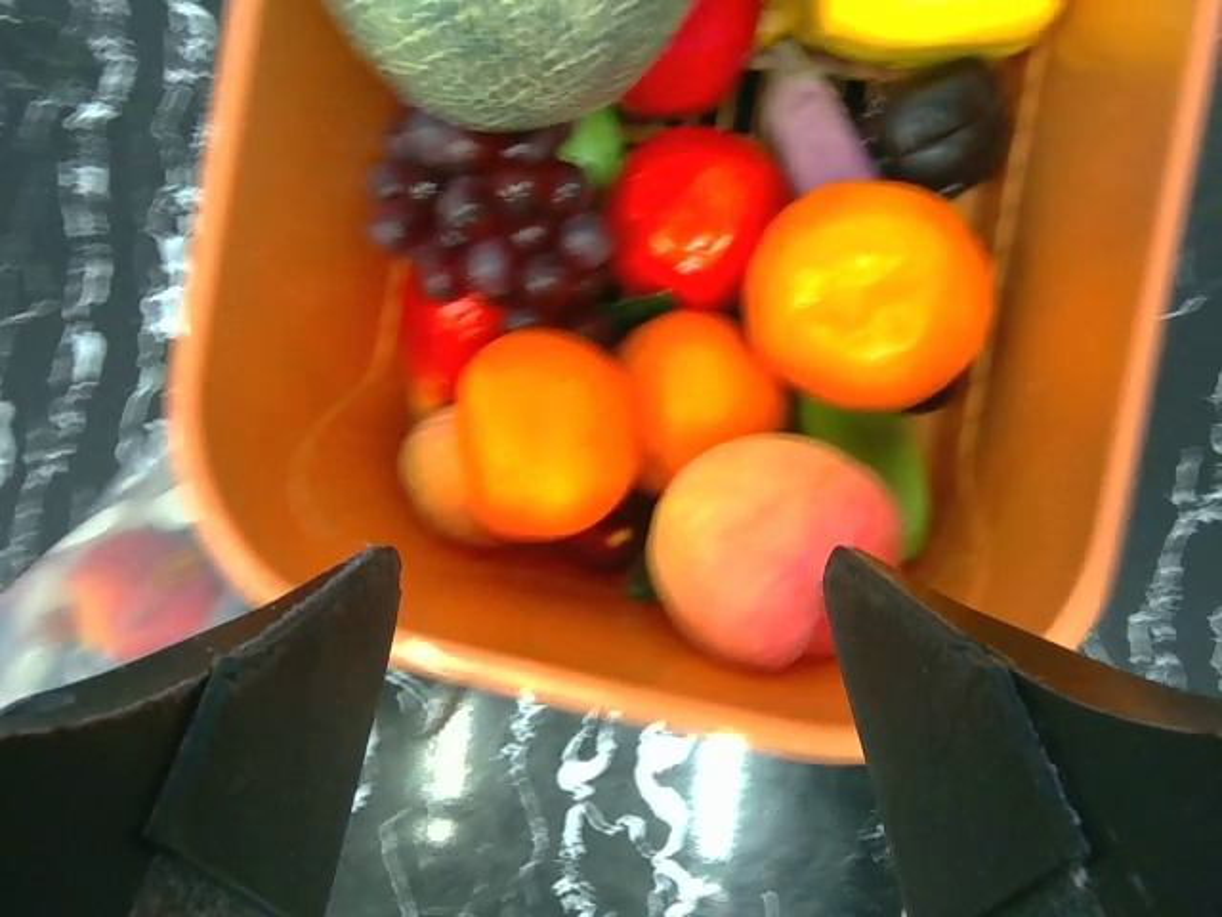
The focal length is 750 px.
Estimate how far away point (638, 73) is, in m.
0.232
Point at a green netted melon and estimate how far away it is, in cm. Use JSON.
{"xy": [489, 65], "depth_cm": 20.4}
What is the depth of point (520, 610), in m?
0.254
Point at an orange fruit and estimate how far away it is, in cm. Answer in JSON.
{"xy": [867, 291], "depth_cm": 24.1}
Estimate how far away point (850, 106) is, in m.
0.310
